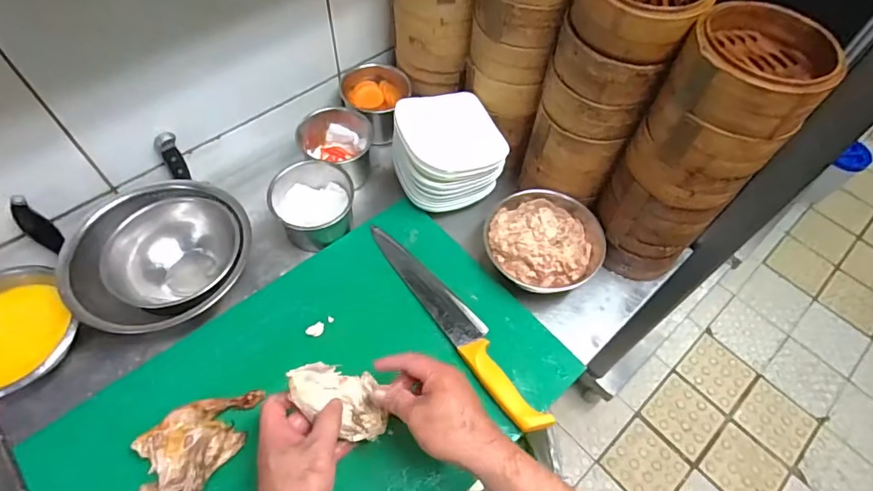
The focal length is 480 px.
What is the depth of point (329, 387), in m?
0.491
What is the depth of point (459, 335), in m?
0.643
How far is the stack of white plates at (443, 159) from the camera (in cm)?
74.0
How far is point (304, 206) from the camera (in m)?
0.692
